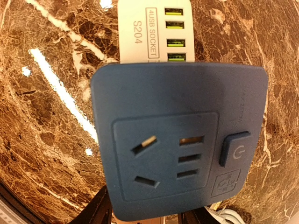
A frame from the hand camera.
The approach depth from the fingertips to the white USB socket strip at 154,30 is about 4 centimeters.
